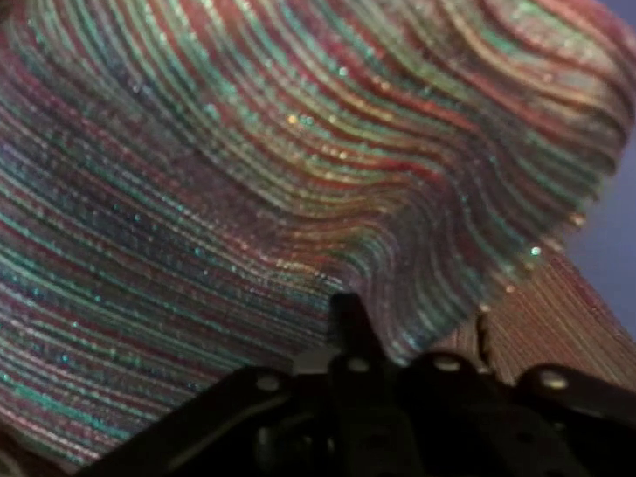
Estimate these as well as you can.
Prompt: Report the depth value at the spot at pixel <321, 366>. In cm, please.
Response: Approximately 13 cm.

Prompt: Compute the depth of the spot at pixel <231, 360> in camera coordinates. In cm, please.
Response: Approximately 18 cm.

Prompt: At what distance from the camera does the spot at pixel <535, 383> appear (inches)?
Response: Approximately 5 in.

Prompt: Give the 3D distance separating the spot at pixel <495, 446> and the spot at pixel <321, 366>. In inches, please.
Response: Approximately 2 in.

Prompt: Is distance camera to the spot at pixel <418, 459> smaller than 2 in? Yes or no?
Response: No.

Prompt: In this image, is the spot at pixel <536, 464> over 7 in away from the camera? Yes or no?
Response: No.

